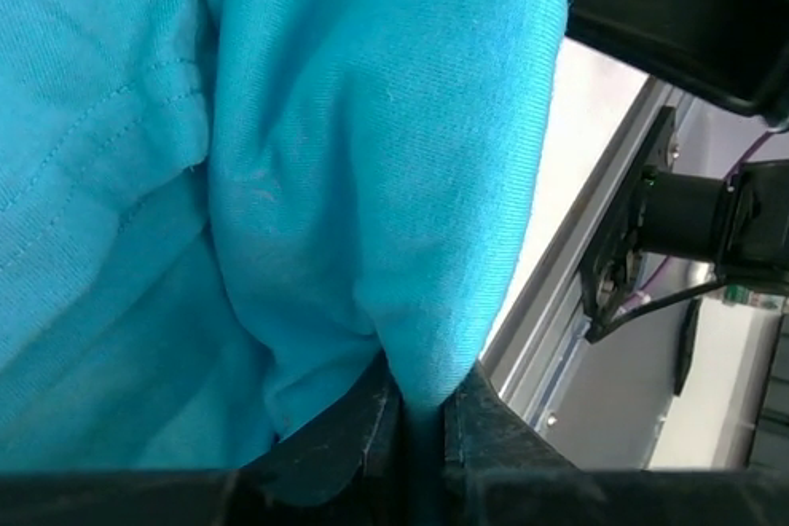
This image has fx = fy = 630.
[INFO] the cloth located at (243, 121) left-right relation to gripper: left
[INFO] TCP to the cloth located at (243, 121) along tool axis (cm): 1.8
